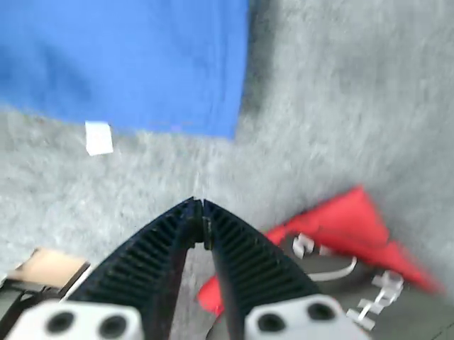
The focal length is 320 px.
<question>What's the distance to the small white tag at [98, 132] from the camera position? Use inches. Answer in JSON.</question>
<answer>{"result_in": 7.9}</answer>
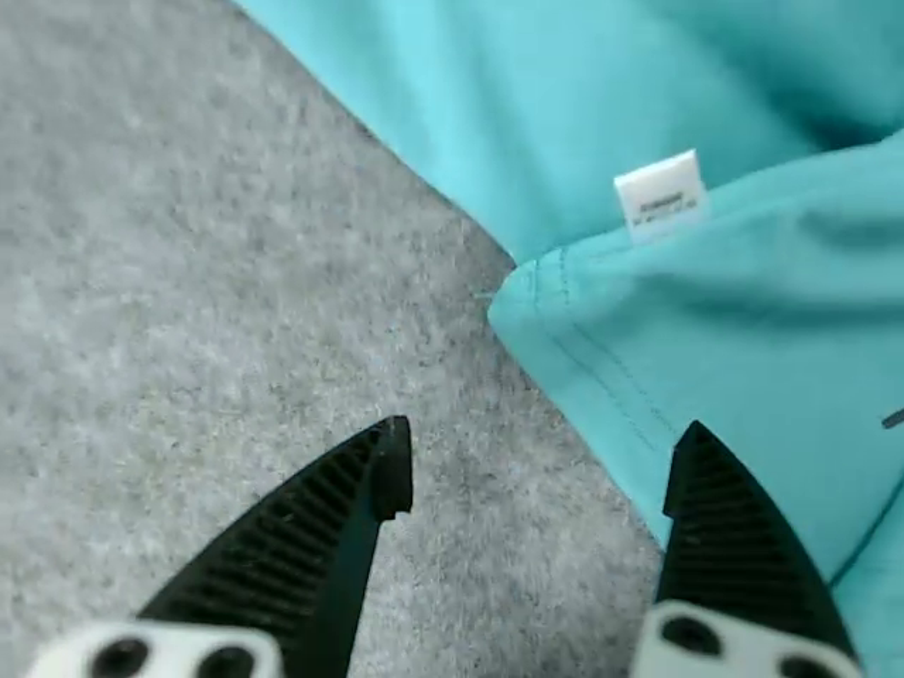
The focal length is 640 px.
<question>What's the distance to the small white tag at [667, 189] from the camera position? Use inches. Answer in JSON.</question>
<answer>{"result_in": 5.3}</answer>
